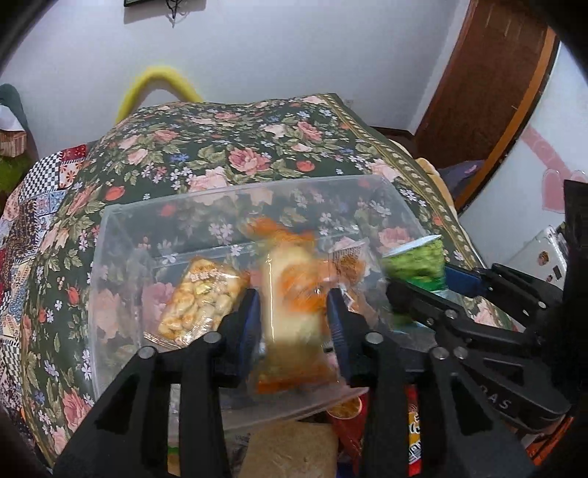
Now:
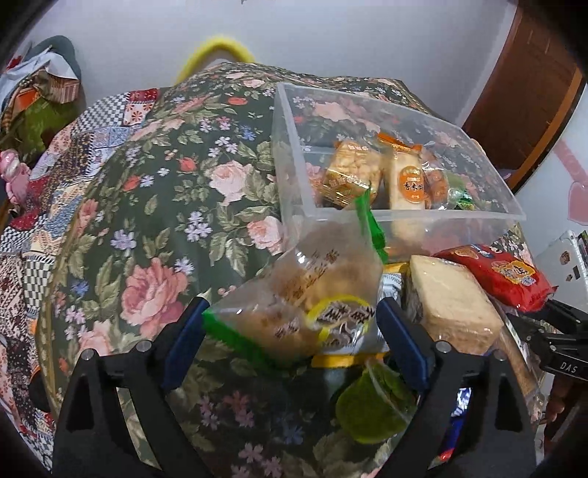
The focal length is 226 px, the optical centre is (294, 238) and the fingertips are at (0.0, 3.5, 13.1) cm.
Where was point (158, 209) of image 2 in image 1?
[61, 347]
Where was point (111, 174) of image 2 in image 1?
[32, 294]
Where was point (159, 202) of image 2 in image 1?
[60, 340]
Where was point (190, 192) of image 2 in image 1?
[79, 329]
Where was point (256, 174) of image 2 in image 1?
[122, 306]
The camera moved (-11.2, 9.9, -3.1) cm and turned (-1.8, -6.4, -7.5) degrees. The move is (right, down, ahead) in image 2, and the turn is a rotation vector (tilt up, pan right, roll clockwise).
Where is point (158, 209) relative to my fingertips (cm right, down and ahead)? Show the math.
Same point in image 1: (61, 347)
Lens distortion: too large to triangulate
Estimated depth ≈ 16.7 cm
Right of the camera ≈ -11.7 cm
Down from the camera ≈ -2.5 cm
Offset = (right, down, depth) − fingertips = (-11.7, -2.5, 16.7) − (0.0, 3.5, 13.1) = (-11.7, -6.0, 3.6) cm
Would closing now pinch that exact spot? no
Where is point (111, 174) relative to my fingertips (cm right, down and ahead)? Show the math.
Same point in image 1: (32, 294)
Lens distortion: too large to triangulate
Estimated depth ≈ 19.4 cm
Right of the camera ≈ -21.6 cm
Down from the camera ≈ -7.5 cm
Offset = (right, down, depth) − fingertips = (-21.6, -7.5, 19.4) − (0.0, 3.5, 13.1) = (-21.6, -11.0, 6.3) cm
Would closing now pinch that exact spot? no
